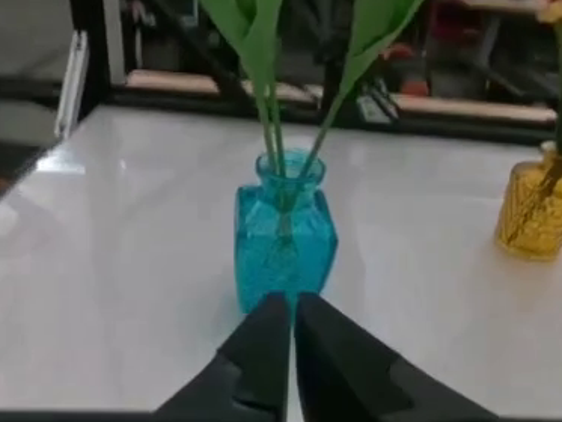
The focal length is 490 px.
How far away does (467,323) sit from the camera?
1.292 ft

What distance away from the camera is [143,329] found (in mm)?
349

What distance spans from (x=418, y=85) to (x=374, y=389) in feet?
7.133

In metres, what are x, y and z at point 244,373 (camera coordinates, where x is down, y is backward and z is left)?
(0.022, -0.066, 0.005)

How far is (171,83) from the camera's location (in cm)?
78.6

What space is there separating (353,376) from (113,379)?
11.14 inches

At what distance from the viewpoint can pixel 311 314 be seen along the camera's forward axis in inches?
3.61

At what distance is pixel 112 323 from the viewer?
0.349 meters

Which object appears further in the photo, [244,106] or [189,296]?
[244,106]

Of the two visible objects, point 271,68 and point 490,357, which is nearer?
point 271,68

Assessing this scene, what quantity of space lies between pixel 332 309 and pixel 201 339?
270mm

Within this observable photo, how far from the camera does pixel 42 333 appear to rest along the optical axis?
13.10 inches

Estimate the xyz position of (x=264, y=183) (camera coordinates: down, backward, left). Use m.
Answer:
(-0.017, -0.312, 0.011)

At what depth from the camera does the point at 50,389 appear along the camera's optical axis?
0.295m

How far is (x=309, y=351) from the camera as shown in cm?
8.7

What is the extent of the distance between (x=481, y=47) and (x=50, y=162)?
10.175ft

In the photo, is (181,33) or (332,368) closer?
(332,368)

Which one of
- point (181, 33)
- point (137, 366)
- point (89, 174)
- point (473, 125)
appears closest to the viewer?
point (137, 366)

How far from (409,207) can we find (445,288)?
0.134 m

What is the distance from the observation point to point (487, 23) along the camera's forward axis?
304.0cm

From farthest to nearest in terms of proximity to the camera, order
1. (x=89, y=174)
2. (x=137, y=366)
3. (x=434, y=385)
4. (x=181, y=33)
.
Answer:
(x=181, y=33) > (x=89, y=174) > (x=137, y=366) > (x=434, y=385)

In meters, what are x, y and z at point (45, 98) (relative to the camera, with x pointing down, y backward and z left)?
(-0.165, -0.699, 0.348)

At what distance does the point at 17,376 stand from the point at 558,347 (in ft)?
1.279
